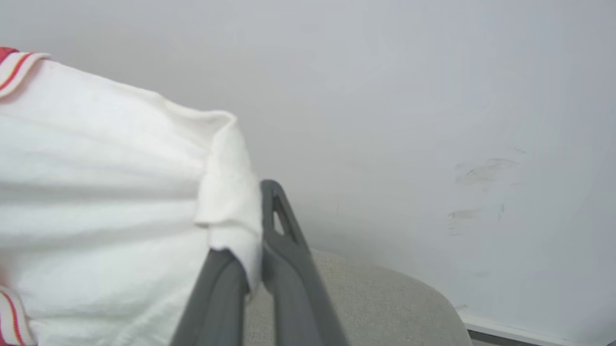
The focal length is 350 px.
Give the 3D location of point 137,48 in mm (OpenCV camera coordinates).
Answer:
(-252, -187, 475)

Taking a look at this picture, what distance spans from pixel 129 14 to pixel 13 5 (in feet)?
0.617

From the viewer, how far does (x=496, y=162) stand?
58.1 centimetres

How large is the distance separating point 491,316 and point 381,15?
73.2 centimetres

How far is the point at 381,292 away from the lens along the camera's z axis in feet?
1.653

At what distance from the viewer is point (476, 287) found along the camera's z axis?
77.7 centimetres

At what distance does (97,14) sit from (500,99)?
58.4 cm

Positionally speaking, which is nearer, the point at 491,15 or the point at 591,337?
the point at 491,15

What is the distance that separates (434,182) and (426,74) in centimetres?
19.3

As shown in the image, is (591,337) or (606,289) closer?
(606,289)

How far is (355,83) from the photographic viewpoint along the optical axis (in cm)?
50.7

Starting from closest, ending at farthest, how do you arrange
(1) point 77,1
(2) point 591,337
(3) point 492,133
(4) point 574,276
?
(1) point 77,1 < (3) point 492,133 < (4) point 574,276 < (2) point 591,337

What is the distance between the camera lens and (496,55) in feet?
1.577

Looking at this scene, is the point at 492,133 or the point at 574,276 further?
the point at 574,276

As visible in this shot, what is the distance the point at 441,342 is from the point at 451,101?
0.327 m

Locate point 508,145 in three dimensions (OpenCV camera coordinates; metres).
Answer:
(0.299, -0.042, 0.562)

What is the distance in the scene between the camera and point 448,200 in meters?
0.633

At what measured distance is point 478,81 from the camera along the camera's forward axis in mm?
503

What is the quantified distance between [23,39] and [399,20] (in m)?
0.557

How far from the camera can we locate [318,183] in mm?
620

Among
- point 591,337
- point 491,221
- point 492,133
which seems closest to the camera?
point 492,133

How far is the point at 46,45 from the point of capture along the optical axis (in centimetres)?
47.1

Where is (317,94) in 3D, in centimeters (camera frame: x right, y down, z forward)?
(1.3, -11.7, 51.7)
